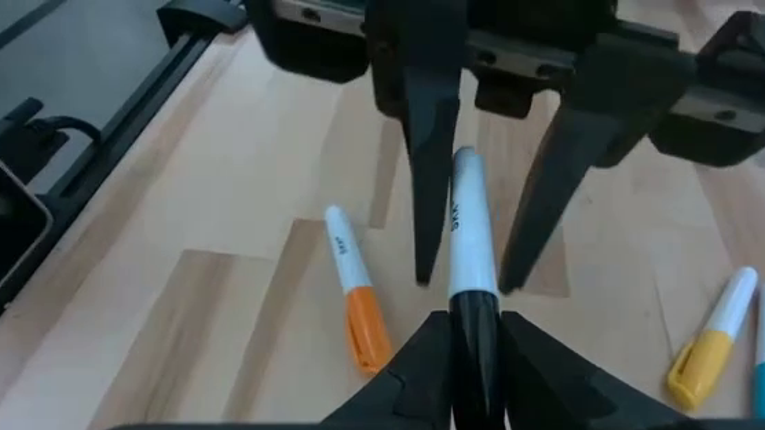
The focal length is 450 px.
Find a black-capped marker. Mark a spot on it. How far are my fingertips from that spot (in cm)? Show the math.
Where the fingertips would meet: pixel (476, 326), depth ~ 10.9 cm
Black-capped marker: pixel (475, 314), depth ~ 9.9 cm
Forward = object depth - fingertip depth = 9.9 - 10.9 = -1.0 cm
Right of the fingertips ~ -0.1 cm
Down from the fingertips ~ -0.4 cm
Total distance = sqrt(forward**2 + right**2 + down**2) = sqrt((-1.0)**2 + (-0.1)**2 + (-0.4)**2) = 1.1 cm
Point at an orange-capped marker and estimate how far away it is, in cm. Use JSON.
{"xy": [365, 323], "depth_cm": 17.7}
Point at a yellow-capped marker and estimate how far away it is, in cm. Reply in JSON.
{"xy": [701, 360], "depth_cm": 18.1}
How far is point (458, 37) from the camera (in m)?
0.12
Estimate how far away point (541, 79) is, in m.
0.15
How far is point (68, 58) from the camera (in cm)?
28.2
